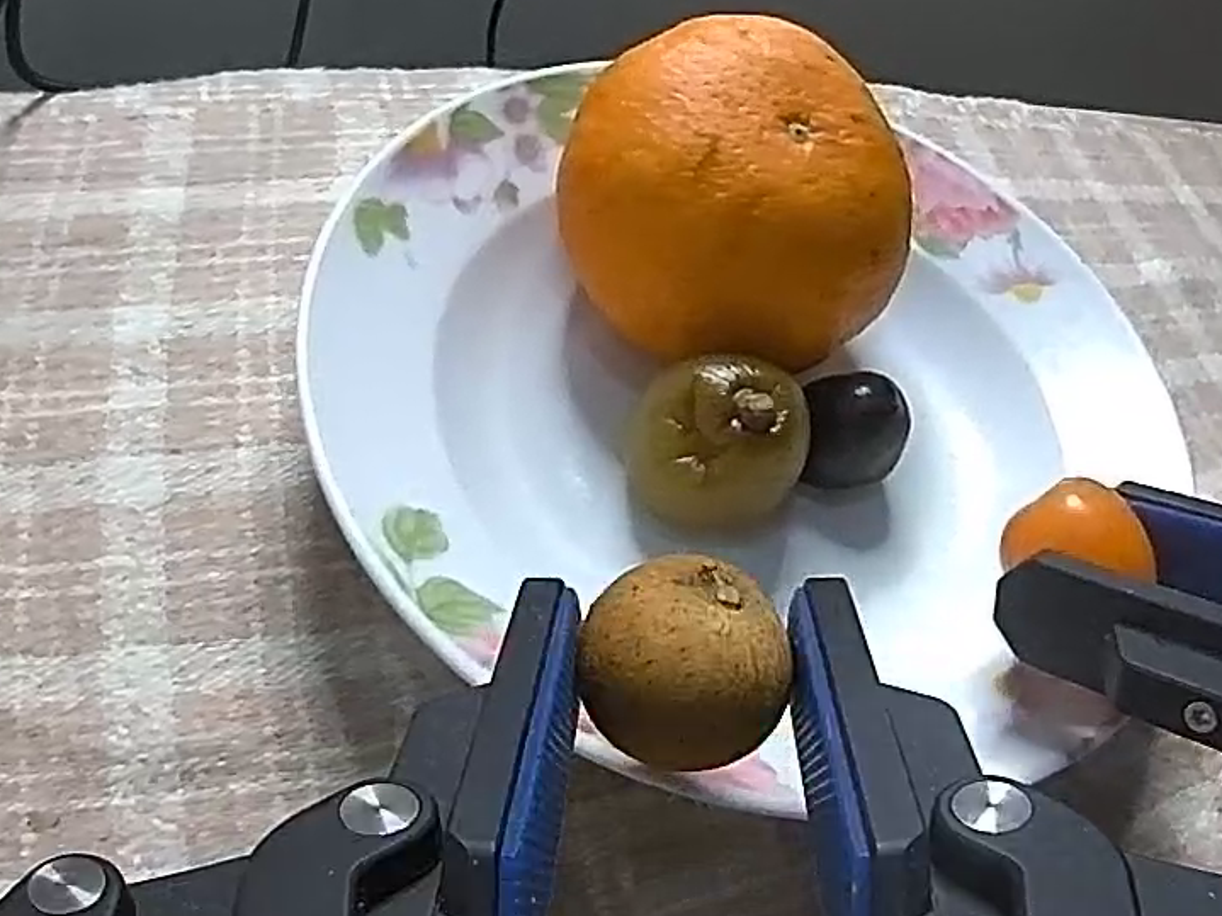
the green-brown fruit located at x=712, y=442 width (real):
3.3 centimeters
camera depth of the dark round fruit located at x=854, y=430:
19.5 centimeters
dist the small kumquat located at x=1074, y=532 to the green-brown fruit located at x=712, y=442:
6.2 centimeters
nearer of the green-brown fruit located at x=712, y=442 and the small kumquat:
the small kumquat
the white floral plate vs the brown longan farther:
the white floral plate
